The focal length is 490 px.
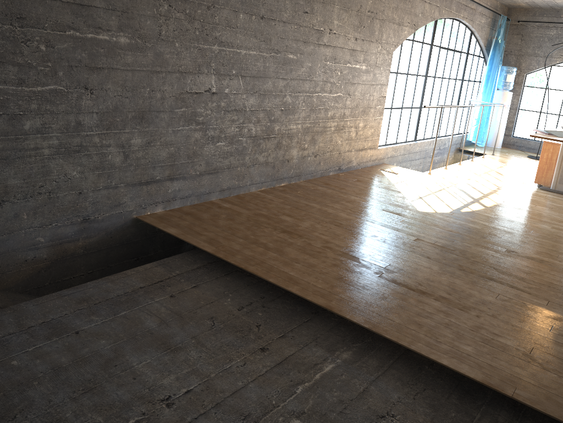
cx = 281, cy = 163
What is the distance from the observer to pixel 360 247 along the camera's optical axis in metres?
3.25

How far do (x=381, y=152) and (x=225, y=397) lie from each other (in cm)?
464

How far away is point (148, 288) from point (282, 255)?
821 millimetres

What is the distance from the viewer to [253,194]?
4173 mm

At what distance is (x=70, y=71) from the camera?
9.01ft

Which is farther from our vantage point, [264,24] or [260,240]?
[264,24]

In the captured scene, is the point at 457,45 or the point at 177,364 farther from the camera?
the point at 457,45

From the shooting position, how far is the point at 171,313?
92.0 inches

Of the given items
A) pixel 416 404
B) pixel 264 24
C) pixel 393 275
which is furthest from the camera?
pixel 264 24

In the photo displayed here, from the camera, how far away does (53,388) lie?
5.76 feet

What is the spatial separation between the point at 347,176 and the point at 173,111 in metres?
2.44

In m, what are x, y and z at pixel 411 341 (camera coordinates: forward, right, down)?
(2.19, 0.59, 0.80)

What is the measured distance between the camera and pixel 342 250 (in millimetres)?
3162

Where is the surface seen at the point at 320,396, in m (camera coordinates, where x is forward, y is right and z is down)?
(1.88, 0.15, 0.90)

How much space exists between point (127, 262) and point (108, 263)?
0.16m

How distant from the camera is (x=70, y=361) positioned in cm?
191

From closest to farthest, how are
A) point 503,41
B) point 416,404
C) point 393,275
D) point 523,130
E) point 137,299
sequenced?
point 416,404, point 137,299, point 393,275, point 503,41, point 523,130

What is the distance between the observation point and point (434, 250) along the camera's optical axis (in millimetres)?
3346

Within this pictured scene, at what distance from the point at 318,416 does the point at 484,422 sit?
642 mm

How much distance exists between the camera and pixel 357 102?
17.5 feet

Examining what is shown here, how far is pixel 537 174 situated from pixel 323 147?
2765mm

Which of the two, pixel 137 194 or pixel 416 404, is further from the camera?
pixel 137 194

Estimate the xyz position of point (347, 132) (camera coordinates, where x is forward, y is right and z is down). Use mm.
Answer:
(5330, 728, -349)
